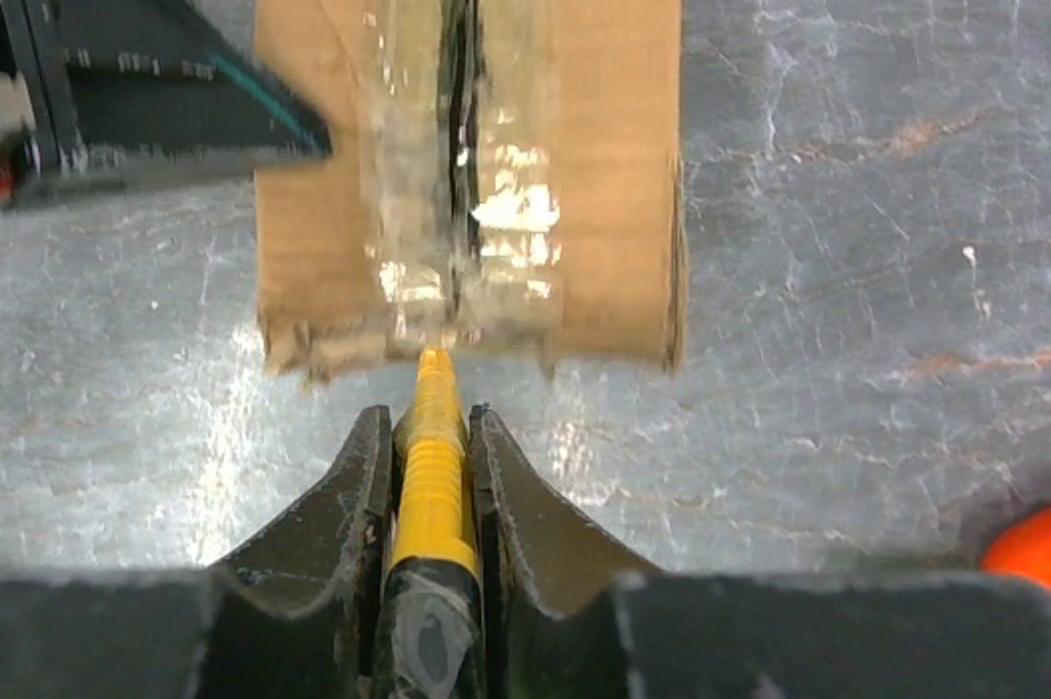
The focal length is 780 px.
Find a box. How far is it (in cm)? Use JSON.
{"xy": [552, 260], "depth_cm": 21.5}
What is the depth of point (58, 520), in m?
0.365
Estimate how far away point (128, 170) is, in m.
0.181
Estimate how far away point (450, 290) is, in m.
0.219
